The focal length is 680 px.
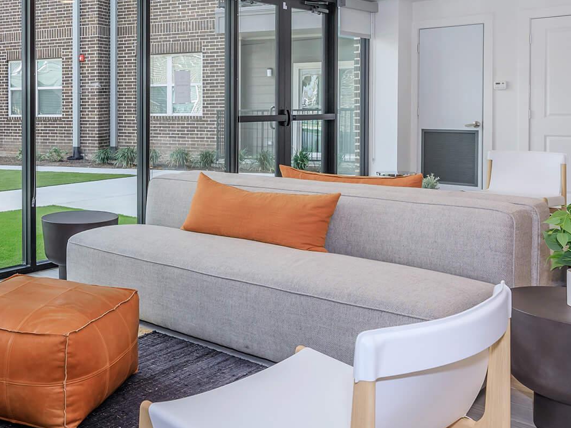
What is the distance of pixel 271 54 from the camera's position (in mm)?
6355

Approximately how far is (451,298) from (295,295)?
0.56 meters

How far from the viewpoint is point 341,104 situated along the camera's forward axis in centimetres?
733

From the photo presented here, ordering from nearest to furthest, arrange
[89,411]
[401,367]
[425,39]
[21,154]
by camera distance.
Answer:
[401,367], [89,411], [21,154], [425,39]

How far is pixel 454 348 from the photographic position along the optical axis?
1247mm

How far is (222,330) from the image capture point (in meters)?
2.97

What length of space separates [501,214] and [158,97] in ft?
10.3

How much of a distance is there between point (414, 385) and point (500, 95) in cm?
650

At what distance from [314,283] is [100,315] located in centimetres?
83

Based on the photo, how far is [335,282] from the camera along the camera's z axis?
2.69m

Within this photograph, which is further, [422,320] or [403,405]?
[422,320]

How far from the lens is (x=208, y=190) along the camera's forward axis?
138 inches

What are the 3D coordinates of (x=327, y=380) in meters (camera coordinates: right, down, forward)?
(0.09, 0.40, 1.73)

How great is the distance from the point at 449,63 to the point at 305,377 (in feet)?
20.9

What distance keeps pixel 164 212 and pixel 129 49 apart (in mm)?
1784

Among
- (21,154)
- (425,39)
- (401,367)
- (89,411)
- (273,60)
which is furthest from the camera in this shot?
(425,39)

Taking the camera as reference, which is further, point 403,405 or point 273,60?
point 273,60

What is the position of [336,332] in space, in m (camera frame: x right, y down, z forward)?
(0.17, 0.43, 2.63)

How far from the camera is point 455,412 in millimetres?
1529

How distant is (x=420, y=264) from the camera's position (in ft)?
9.81

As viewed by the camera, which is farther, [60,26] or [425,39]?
[425,39]

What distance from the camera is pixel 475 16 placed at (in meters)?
7.32

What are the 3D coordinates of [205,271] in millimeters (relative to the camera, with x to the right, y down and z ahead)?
(-354, 249, 2978)
